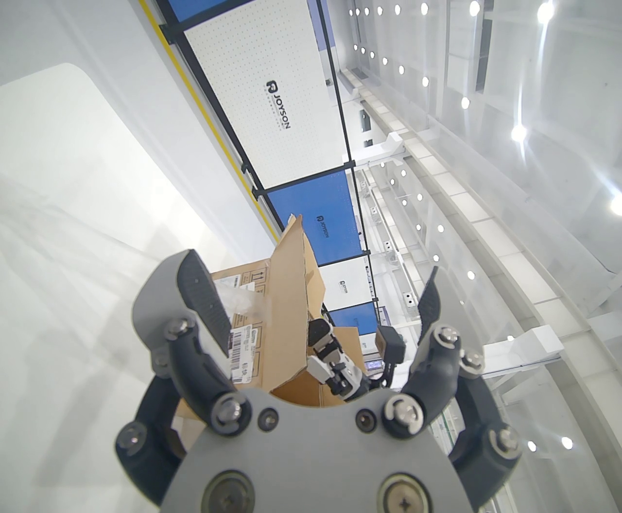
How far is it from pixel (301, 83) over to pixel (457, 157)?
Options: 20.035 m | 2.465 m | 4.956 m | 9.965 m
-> 4.956 m
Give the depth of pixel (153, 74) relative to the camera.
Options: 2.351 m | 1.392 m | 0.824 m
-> 1.392 m
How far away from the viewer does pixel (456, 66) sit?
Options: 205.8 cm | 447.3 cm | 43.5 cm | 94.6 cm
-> 447.3 cm
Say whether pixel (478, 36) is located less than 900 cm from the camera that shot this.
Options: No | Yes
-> Yes
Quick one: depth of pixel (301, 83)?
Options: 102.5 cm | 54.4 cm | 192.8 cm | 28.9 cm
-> 192.8 cm
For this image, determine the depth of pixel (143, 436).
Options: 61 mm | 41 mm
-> 61 mm
